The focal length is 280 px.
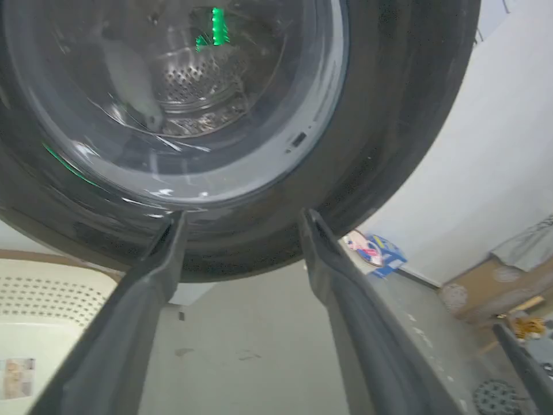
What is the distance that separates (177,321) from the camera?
62.7cm

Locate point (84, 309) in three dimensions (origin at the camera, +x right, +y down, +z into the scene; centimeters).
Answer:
(-32.3, 17.4, 44.1)

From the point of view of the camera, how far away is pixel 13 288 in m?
0.365

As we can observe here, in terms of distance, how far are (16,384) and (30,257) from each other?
190 millimetres

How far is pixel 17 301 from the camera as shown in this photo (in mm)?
383

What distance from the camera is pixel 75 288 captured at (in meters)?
0.416

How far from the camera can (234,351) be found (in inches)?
27.12

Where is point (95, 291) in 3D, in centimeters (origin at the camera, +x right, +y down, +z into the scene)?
(-29.4, 13.9, 42.8)

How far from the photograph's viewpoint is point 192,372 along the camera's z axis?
0.577 meters

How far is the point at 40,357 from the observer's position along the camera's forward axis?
15.59 inches

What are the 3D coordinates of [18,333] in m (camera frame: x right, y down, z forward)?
(-0.405, 0.200, 0.392)

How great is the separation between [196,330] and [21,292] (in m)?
0.371

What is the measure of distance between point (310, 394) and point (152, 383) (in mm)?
462

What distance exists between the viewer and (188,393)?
0.545 m

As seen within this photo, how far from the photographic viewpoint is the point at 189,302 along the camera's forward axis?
0.624m

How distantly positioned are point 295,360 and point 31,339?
0.648 metres
